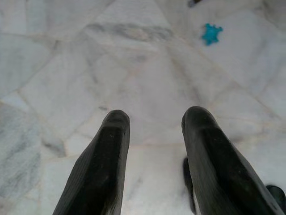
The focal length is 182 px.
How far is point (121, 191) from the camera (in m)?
0.065
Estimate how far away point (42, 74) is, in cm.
80.7
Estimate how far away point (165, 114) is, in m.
0.685
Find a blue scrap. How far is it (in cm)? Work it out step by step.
Pixel: (211, 34)
Opposite edges: (208, 45), (214, 25)
Span in pixels = √((214 − 208)² + (45 − 25)²) = 21 px
Real span ≈ 9.3 cm
Depth = focal length × real span / span in pixels = 182 × 9.3 / 21 = 80.6 cm
